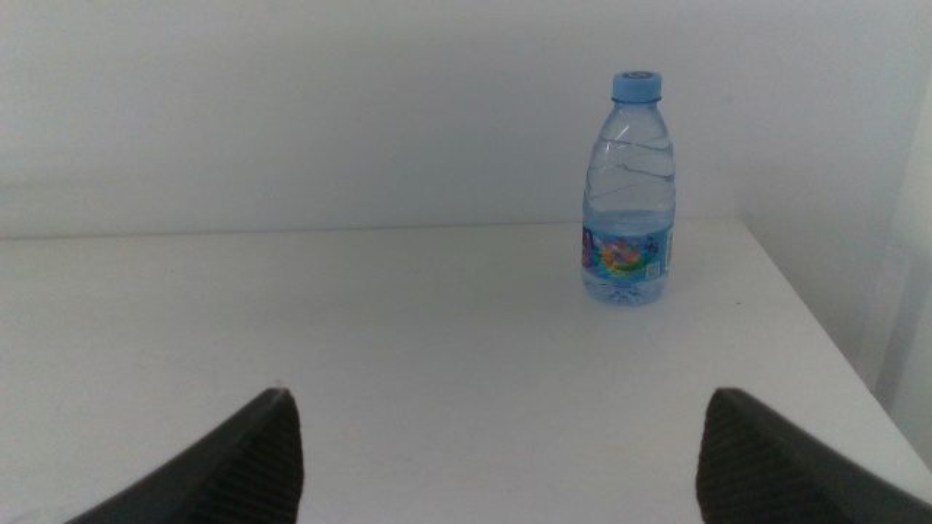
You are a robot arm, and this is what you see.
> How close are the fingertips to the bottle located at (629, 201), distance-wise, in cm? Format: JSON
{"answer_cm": 36.2}
